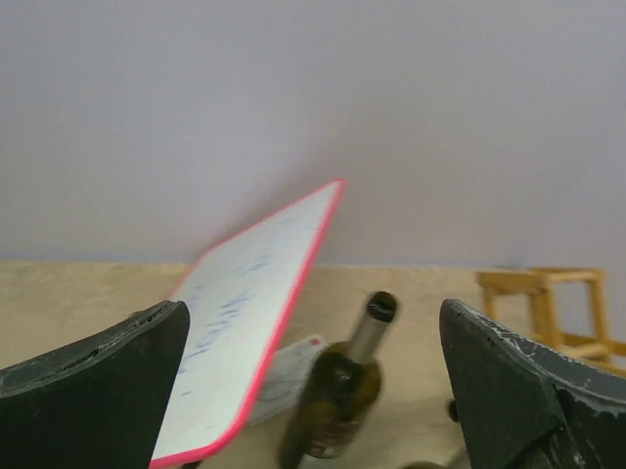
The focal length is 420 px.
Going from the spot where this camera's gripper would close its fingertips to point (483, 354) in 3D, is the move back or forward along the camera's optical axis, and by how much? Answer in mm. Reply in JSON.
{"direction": "back", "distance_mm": 46}

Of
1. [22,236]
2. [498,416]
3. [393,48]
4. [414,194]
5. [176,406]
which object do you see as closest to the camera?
[498,416]

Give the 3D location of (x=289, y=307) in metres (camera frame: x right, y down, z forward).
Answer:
(-0.020, 0.062, 0.361)

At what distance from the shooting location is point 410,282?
832 millimetres

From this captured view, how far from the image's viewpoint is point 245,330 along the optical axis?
1.224 feet

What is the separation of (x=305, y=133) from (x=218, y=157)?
133mm

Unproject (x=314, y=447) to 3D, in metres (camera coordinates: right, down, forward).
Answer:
(0.002, 0.220, 0.430)

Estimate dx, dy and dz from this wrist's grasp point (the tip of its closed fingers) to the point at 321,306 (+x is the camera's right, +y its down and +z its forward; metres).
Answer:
(0.016, 0.098, 0.579)

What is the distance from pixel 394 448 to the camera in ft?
1.811

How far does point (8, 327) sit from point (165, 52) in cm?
41.1

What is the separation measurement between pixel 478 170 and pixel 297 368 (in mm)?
475

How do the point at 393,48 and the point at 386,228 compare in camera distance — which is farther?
the point at 386,228

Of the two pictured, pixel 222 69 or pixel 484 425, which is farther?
pixel 222 69

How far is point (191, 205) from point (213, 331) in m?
0.300

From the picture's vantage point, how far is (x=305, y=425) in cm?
42.7

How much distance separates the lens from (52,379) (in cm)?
8.1

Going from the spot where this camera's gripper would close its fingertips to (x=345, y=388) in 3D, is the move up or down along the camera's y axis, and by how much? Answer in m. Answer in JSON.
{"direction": "down", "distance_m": 0.116}

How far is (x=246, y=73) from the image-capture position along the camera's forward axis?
0.553 meters

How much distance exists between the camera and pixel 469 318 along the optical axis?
117 mm

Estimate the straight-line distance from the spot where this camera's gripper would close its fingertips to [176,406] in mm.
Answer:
244

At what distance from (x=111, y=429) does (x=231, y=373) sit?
0.762ft

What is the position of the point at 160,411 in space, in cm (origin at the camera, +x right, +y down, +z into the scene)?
(-4.6, 5.4, 12.9)

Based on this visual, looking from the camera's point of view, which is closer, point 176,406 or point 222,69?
point 176,406

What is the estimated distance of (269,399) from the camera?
1.849 ft

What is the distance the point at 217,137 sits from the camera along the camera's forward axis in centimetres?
60.3

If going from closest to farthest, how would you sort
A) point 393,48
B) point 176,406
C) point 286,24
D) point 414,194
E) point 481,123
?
point 176,406
point 286,24
point 393,48
point 481,123
point 414,194

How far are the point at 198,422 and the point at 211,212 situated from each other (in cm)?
42.8
